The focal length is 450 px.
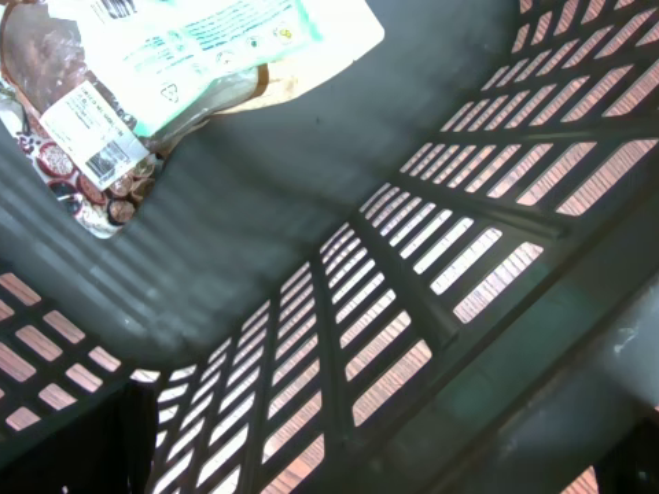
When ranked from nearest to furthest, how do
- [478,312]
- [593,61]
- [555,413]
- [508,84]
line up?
[555,413], [478,312], [593,61], [508,84]

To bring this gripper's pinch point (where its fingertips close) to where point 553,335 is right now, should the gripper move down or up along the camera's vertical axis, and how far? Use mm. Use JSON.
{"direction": "up", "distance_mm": 17}

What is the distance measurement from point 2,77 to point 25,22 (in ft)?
0.106

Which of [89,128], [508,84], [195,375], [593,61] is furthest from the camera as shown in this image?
[195,375]

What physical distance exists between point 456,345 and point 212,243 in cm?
23.9

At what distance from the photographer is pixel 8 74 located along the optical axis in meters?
0.255

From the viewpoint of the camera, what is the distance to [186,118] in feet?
0.851

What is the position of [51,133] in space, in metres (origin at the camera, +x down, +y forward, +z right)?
(-0.064, 0.262, -0.155)

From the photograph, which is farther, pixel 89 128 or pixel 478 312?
pixel 89 128

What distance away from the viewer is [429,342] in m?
0.111

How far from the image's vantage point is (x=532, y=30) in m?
0.258

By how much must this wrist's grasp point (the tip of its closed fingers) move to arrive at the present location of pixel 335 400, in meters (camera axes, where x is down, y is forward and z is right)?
(0.010, 0.032, -0.005)

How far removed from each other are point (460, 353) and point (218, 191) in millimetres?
240

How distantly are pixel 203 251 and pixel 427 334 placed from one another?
22.9 centimetres

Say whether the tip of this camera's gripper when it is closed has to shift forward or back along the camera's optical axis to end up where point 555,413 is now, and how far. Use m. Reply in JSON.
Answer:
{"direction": "back", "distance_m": 0.022}

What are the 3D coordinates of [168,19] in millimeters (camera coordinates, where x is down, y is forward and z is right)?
(-120, 241, -85)

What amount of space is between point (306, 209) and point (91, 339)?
0.164 metres

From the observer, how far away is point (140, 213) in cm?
30.8

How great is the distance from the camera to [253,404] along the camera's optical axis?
0.583 ft

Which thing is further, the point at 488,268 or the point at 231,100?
the point at 231,100

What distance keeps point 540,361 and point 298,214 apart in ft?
0.794

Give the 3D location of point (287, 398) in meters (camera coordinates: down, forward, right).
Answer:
(0.052, 0.155, -0.014)

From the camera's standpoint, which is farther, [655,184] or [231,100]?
[231,100]

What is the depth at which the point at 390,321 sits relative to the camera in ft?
0.450

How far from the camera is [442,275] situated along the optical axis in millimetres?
132

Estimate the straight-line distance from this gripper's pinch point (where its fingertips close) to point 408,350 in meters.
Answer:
0.026

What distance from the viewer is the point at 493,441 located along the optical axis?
0.075 metres
